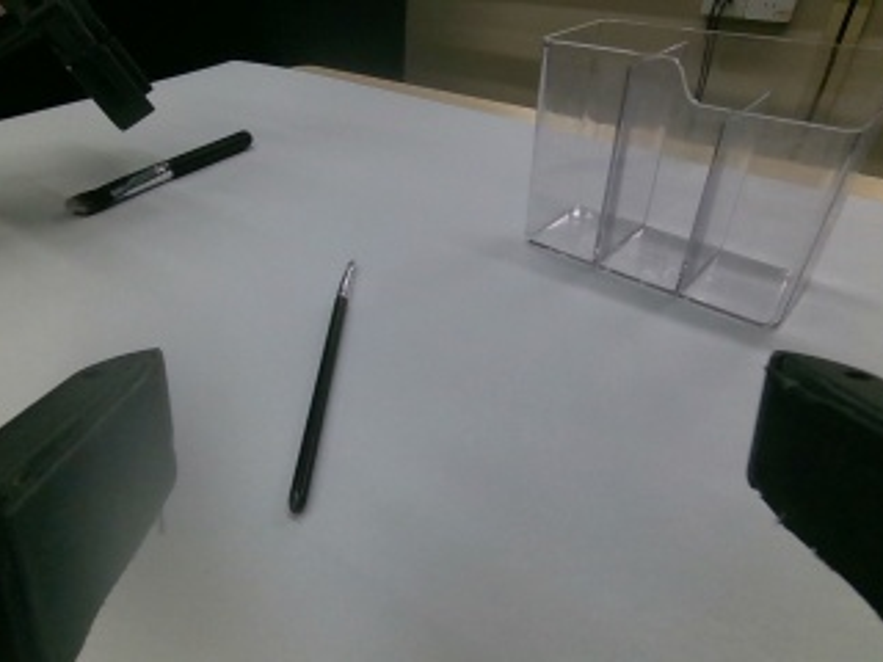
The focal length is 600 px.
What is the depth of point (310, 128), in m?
0.477
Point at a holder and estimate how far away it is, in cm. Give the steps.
Pixel: (707, 128)
Edges: (535, 155), (842, 189)
Apparent span = √((842 − 535)² + (189 − 155)²) = 309 px
Physical span ≈ 12.4 cm
Depth = focal length × physical span ÷ apparent span = 600 × 12.4 ÷ 309 = 24.1 cm
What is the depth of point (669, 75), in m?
0.230
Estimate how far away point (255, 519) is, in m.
0.184
